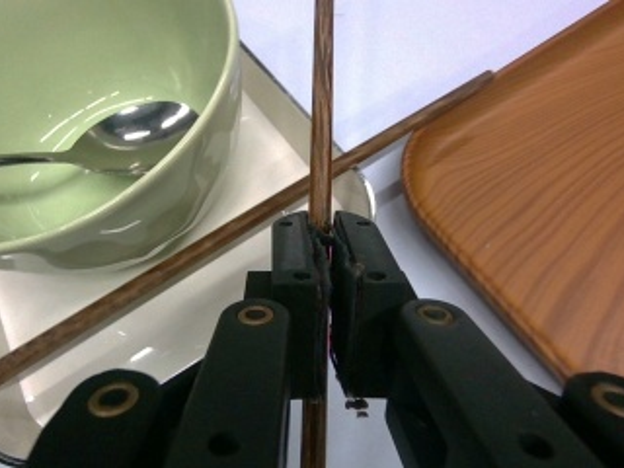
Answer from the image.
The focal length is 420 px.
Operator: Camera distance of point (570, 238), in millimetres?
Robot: 148 millimetres
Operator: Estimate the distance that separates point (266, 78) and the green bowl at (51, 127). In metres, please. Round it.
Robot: 0.09 metres
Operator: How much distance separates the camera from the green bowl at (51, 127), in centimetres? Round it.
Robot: 17 centimetres
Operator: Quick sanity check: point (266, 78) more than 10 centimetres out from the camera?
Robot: yes
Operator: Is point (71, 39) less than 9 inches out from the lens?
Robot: yes
